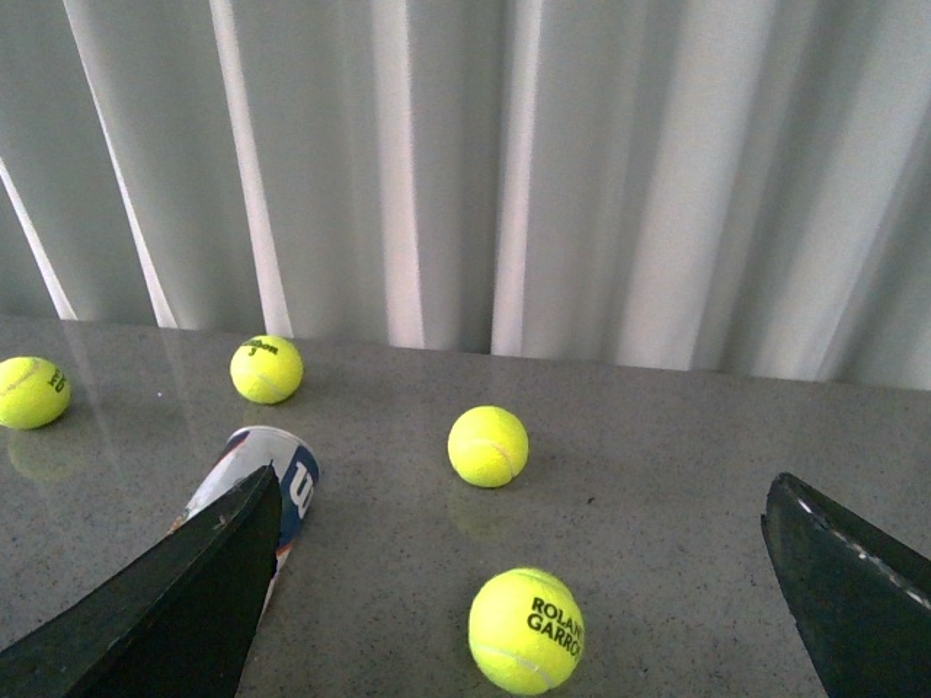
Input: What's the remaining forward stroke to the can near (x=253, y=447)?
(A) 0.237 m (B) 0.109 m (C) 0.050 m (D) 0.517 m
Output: A
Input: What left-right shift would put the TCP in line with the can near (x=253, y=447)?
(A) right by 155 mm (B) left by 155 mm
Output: B
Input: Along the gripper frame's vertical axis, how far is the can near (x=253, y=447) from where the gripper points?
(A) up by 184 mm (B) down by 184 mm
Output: B
